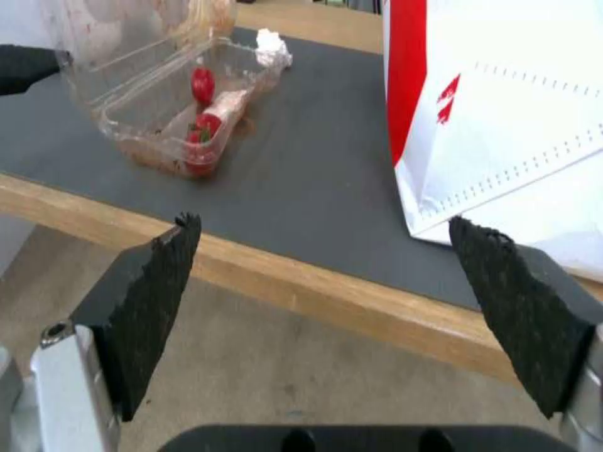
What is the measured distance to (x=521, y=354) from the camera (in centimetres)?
8.9

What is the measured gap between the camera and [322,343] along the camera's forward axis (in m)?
0.966

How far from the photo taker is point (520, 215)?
19.4cm

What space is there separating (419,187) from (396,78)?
0.068 meters

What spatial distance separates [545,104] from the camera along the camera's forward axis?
0.169m

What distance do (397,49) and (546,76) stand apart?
96 millimetres

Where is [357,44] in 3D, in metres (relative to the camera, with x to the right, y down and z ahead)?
(0.091, -0.232, 0.514)

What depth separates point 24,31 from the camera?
315 millimetres

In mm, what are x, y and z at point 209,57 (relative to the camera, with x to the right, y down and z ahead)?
(-113, -154, 367)

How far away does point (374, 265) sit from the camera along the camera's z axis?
214 millimetres

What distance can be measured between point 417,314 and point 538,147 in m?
0.102

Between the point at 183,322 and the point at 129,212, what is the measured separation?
2.676 ft

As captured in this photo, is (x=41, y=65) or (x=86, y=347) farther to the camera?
(x=41, y=65)

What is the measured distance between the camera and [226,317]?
3.243 feet

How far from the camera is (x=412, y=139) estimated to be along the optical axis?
22.2cm

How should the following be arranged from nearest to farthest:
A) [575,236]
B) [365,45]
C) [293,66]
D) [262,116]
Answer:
1. [575,236]
2. [262,116]
3. [293,66]
4. [365,45]

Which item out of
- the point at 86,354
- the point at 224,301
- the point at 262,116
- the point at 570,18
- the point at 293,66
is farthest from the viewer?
the point at 224,301

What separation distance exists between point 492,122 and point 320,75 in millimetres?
270

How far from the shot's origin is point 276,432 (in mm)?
48

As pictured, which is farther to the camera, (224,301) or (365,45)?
(224,301)

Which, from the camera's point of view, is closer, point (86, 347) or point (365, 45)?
point (86, 347)

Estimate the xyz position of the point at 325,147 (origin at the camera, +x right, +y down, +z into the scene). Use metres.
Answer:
(0.022, -0.059, 0.303)

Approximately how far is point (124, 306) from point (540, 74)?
0.690ft
